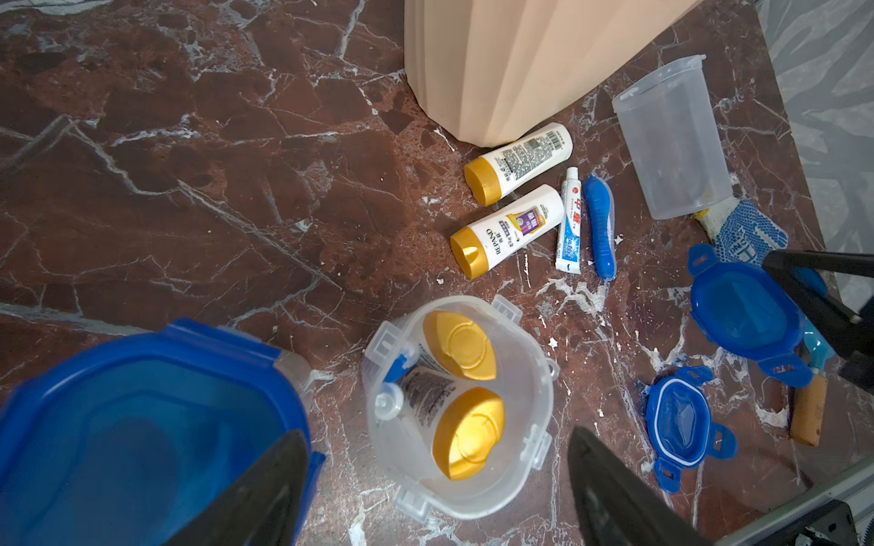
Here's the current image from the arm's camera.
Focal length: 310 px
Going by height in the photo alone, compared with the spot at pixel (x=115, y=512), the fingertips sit higher.
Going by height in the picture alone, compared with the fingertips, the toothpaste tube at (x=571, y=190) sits higher.
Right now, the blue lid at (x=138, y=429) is 8.8 cm from the gripper tips.
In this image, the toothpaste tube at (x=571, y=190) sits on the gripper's right.
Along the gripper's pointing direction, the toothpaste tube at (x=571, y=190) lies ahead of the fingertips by 25.7 cm.
